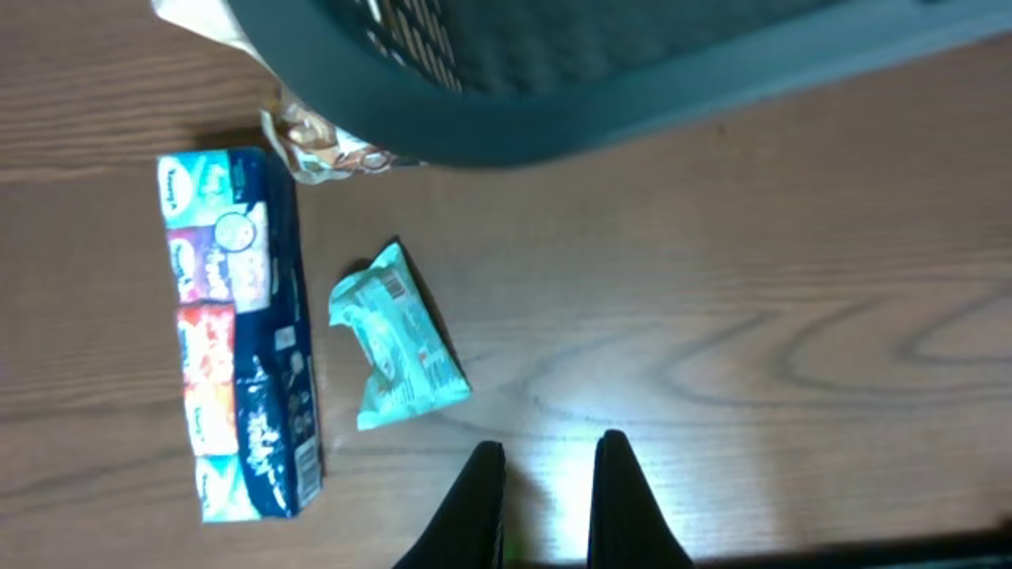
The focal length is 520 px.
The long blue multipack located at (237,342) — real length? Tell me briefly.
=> Around 258 mm, longest side.
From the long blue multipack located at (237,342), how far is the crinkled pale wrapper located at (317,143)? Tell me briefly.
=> Best guess: 148 mm.
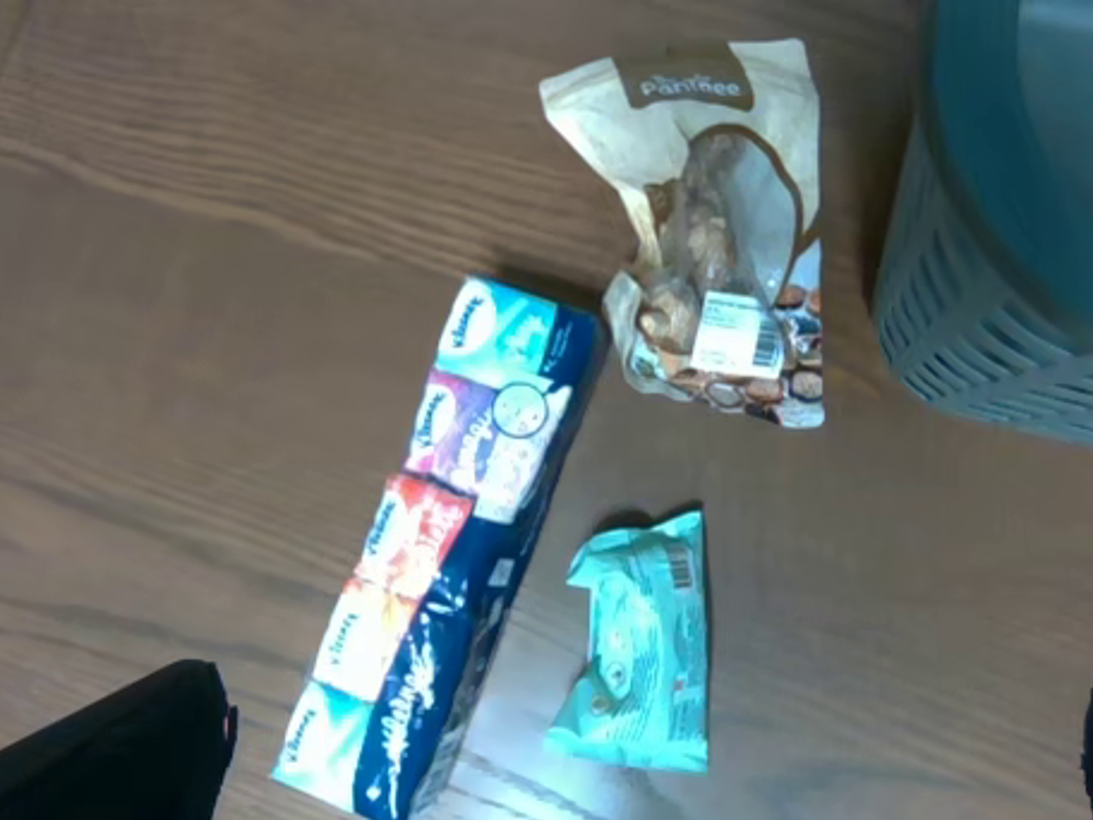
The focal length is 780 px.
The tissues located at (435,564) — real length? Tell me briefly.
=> Around 263 mm, longest side.
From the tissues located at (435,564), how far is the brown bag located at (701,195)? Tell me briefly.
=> Best guess: 227 mm.
